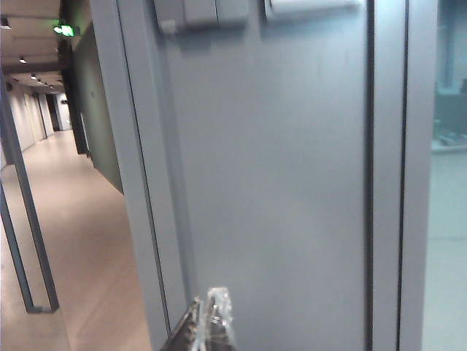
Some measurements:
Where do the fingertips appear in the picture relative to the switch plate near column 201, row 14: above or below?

Below

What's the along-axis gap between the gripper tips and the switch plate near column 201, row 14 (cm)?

~27.5 cm

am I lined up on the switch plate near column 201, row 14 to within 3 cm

No

